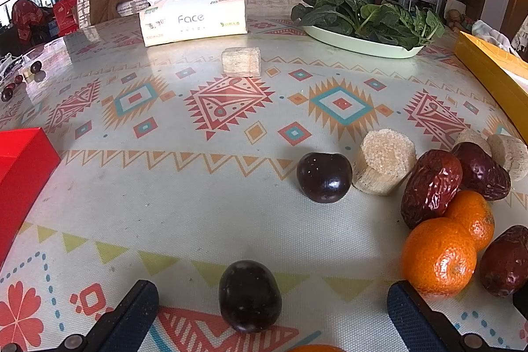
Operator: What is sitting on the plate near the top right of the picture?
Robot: Leafy green vegetables
Operator: will need to grip the dark plum at (x=249, y=295), how wide is it
A rough figure will do.
Robot: 2 cm
Operator: Pick the farther one: the tissue box at (x=192, y=20) or the dark plum at (x=249, y=295).
Robot: the tissue box
Operator: What's the 3D distance the dark plum at (x=249, y=295) to the tissue box at (x=192, y=20)? A rough figure will do.
Robot: 33 cm
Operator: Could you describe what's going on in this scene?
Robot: A gripper is reaching over a table covered with a colorful patterned cloth. Dark round fruits, small oranges, wrinkled red dates and pale cylindrical pieces are scattered on it, mostly toward the right. Farther back there are a pack with "Face" printed on it and a plate of leafy greens.
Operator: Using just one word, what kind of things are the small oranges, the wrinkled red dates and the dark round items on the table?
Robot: Fruit
